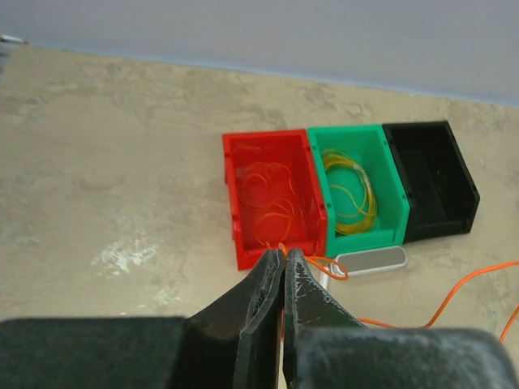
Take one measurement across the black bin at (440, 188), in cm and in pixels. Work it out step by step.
Physical size ~ 18.0 cm
Edge pixels: (424, 123), (444, 235)
Apparent size = sqrt((444 - 424)**2 + (235 - 123)**2) = 114 px
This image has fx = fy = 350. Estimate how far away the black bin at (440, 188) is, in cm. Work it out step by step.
Depth = focal length * physical size / apparent size = 350 * 18.0 / 114 = 55.3 cm
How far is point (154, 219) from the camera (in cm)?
48.8
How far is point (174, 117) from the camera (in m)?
0.561
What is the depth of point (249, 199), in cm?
52.3
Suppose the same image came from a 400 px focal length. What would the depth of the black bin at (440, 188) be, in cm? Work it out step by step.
Depth = focal length * physical size / apparent size = 400 * 18.0 / 114 = 63.2 cm
